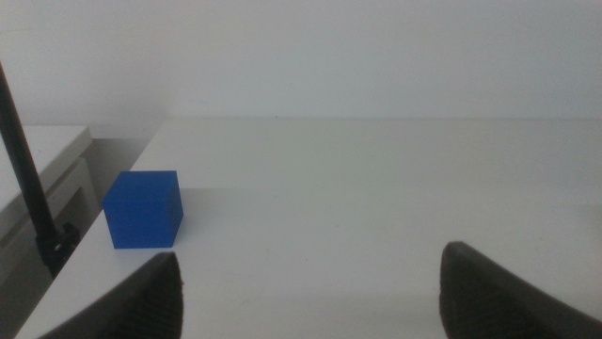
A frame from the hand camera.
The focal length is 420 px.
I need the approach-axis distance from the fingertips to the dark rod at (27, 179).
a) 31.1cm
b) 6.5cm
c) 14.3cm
a) 31.1cm
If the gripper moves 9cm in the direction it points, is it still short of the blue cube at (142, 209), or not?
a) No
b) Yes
b) Yes
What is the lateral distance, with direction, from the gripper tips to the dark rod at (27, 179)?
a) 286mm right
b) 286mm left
b) 286mm left
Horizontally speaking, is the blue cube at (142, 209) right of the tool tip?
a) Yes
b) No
b) No
